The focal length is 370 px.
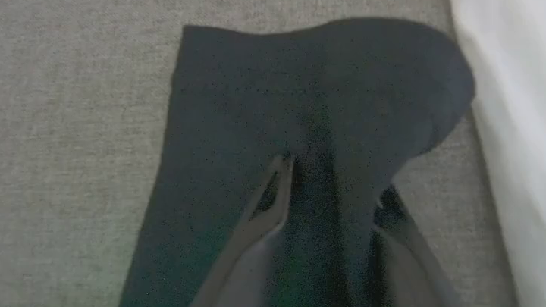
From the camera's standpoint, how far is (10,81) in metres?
0.143

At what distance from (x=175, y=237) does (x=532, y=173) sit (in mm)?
97

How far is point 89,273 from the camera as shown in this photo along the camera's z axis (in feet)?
0.390

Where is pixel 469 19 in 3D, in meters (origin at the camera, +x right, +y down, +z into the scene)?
(0.056, -0.039, 0.100)

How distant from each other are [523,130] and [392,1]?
0.053 m

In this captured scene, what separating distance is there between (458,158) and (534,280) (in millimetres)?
34

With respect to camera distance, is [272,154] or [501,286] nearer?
[501,286]

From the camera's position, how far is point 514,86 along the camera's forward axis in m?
0.093

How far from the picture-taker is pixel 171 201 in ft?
0.369

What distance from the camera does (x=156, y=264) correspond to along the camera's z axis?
0.109 metres

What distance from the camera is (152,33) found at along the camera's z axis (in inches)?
5.09

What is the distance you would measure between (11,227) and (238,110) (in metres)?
0.086

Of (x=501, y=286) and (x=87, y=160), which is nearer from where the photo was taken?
(x=501, y=286)

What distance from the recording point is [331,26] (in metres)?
0.111

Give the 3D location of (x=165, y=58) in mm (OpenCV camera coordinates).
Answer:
(-35, -31, 126)

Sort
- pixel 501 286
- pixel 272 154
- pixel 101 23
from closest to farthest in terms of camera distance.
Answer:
pixel 501 286 < pixel 272 154 < pixel 101 23

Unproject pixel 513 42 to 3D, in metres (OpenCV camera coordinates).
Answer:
(0.067, -0.031, 0.095)

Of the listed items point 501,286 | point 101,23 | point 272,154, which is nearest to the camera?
point 501,286

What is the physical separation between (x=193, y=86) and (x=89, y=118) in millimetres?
38

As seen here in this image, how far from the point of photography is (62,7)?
144mm

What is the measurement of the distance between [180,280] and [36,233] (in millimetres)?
57

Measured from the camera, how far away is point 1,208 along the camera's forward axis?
13.3cm

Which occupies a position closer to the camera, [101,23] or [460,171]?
[460,171]
